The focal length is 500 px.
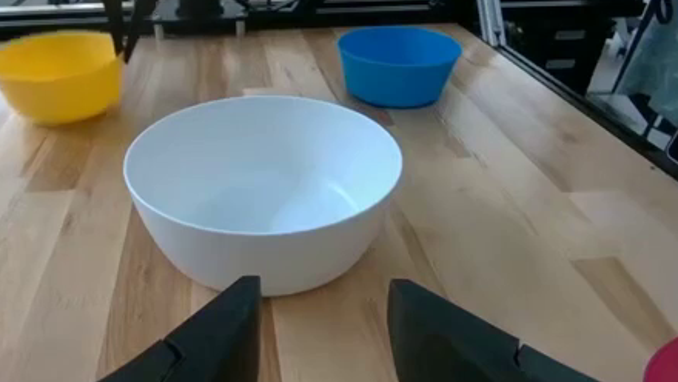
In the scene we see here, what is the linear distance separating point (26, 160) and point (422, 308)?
41.2 cm

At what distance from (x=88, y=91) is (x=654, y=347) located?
0.439 metres

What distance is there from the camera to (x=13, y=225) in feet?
1.047

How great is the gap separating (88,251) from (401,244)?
0.656 ft

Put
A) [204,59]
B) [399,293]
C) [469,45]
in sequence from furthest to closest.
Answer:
[469,45] > [204,59] > [399,293]

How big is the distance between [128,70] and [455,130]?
377mm

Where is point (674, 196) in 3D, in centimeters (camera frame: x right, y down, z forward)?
(23.8, 0.5, 38.5)

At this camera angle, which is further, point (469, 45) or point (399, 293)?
point (469, 45)

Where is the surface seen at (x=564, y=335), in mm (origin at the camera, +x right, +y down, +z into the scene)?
(116, 75, 268)

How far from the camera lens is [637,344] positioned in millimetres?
266

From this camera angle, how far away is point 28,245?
30.2cm

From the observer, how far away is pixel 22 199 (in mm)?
344

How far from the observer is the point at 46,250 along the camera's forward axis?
0.983 ft

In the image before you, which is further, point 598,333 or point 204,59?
point 204,59

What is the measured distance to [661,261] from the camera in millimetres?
324

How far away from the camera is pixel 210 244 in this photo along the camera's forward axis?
243mm

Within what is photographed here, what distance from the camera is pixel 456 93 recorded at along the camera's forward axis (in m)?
0.537
